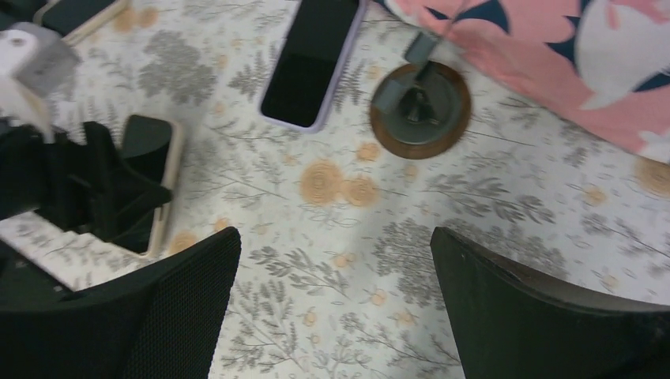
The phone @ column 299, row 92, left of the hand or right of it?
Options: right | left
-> left
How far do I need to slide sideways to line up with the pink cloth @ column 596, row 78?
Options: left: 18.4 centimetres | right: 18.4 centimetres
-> right: 18.4 centimetres
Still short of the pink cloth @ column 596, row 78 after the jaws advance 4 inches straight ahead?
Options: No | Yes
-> Yes
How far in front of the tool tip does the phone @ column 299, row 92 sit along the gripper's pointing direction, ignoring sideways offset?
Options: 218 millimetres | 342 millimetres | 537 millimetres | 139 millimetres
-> 218 millimetres
